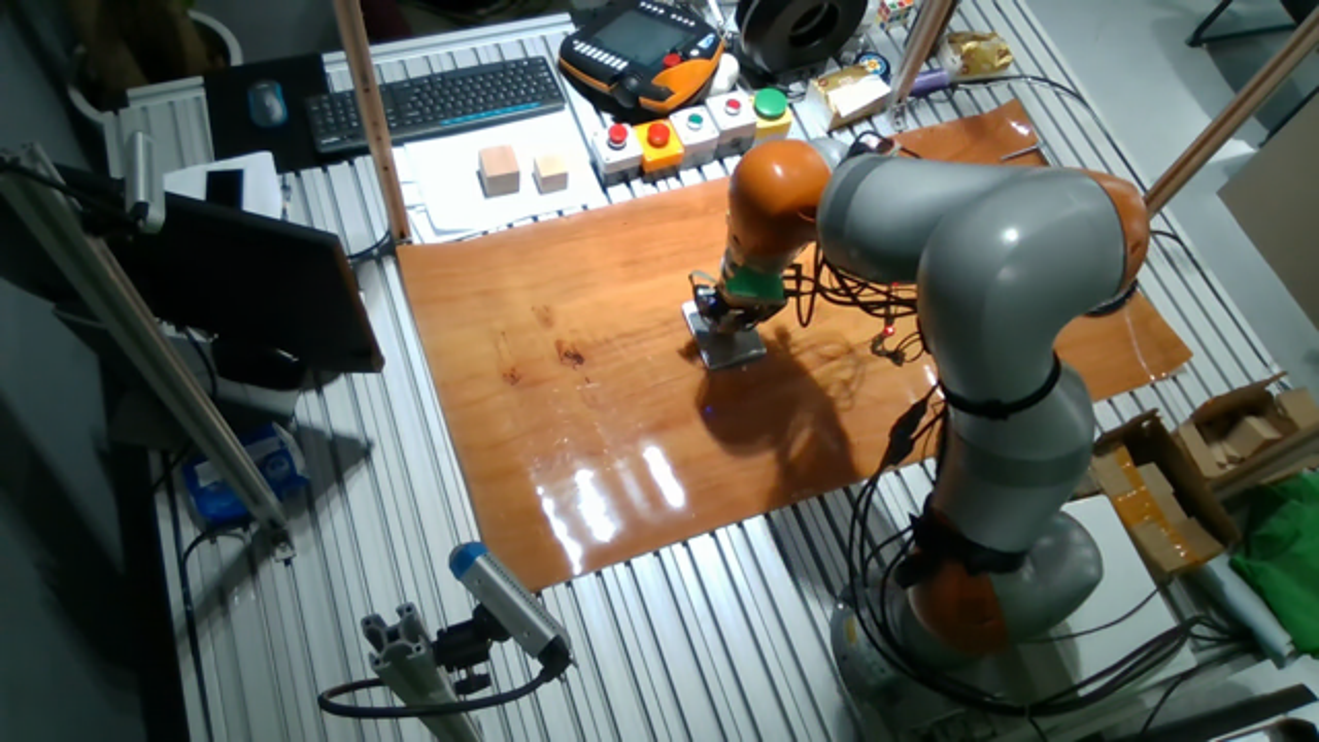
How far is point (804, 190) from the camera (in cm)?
109.0
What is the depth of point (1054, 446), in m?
0.862
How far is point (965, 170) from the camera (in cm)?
91.4
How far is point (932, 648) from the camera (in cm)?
98.3
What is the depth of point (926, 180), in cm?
92.0
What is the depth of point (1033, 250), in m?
0.759
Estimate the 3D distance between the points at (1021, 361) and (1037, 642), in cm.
34.1
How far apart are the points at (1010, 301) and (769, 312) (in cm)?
67.5
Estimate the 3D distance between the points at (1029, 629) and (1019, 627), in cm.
1.3
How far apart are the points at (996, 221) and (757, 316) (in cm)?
69.3
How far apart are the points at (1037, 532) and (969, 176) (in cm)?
35.3
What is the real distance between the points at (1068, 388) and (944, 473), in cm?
16.0
